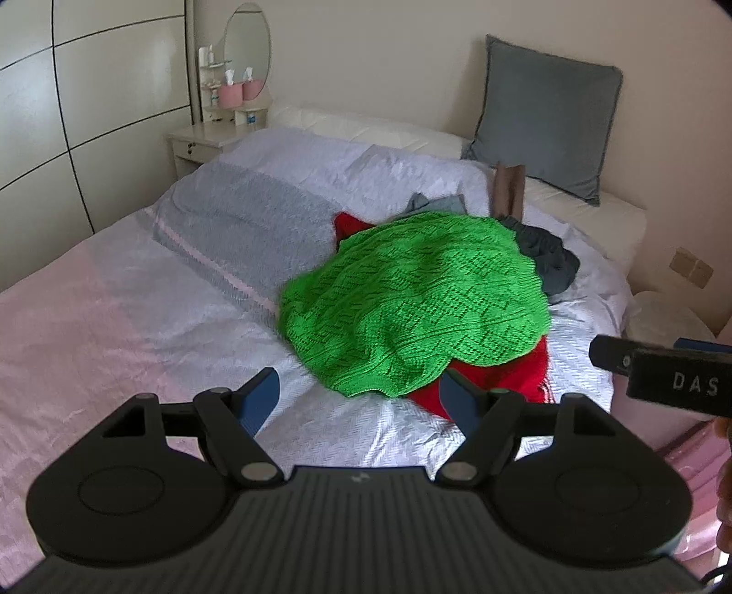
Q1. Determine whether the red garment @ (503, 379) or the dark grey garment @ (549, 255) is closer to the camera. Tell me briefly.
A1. The nearer one is the red garment.

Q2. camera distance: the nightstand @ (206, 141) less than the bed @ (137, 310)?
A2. no

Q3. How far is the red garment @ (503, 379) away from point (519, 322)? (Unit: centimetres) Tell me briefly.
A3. The distance is about 9.1 centimetres.

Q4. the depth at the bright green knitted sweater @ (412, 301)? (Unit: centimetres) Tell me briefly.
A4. Somewhere near 49.6 centimetres.

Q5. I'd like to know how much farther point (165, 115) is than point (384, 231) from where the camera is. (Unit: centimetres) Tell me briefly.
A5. Roughly 76.6 centimetres.

